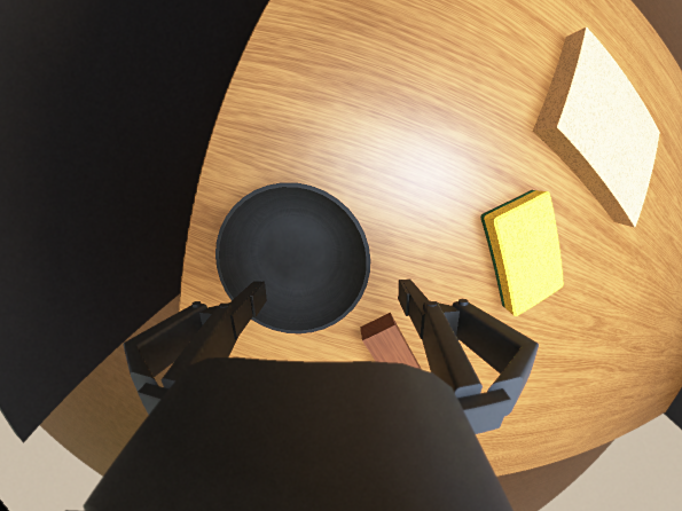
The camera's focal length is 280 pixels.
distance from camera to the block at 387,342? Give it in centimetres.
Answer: Approximately 22.5 centimetres.
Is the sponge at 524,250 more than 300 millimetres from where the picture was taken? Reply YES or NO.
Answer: NO.
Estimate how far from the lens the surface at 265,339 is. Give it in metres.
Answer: Approximately 0.250 metres.
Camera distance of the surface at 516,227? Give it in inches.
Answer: Approximately 7.7 inches.
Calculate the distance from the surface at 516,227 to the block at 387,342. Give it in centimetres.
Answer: Approximately 14.5 centimetres.
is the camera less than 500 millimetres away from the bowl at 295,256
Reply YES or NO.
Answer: YES.
